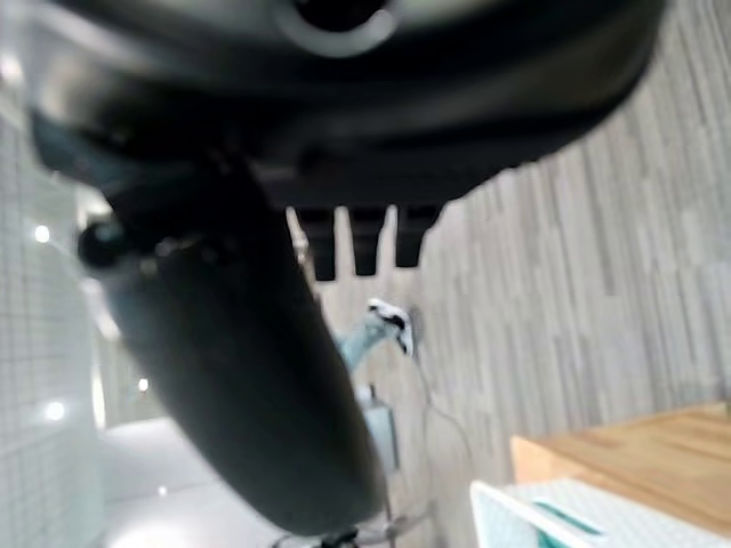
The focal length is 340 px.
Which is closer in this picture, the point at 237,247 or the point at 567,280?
the point at 237,247

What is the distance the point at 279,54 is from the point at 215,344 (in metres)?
0.048

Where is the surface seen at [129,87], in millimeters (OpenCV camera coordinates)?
(-35, -29, 51)

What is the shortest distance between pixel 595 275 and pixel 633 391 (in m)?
0.300

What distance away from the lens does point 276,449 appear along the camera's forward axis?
2.99 inches

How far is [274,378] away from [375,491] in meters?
0.048

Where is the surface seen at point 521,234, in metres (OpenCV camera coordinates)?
(0.527, -0.172, 1.158)

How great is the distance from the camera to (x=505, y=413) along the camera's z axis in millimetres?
1407

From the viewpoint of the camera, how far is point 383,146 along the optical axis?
6.3 cm

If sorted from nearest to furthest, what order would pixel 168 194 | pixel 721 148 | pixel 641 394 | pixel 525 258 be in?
pixel 168 194 < pixel 721 148 < pixel 641 394 < pixel 525 258

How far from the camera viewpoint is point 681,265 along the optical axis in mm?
729

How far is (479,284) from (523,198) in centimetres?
43.9

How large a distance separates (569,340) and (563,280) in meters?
0.182

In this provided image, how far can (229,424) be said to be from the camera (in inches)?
2.76

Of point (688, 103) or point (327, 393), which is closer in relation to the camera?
point (327, 393)

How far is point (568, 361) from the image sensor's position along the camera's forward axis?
3.422 ft

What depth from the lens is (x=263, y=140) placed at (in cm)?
6.1

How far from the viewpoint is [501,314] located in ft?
4.340

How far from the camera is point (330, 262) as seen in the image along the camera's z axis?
15.4 cm

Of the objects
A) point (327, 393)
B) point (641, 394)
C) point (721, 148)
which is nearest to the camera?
point (327, 393)

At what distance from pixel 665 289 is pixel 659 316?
0.065 metres

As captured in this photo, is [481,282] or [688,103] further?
[481,282]

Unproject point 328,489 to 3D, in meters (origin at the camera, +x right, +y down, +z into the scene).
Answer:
(-0.009, 0.049, 0.083)
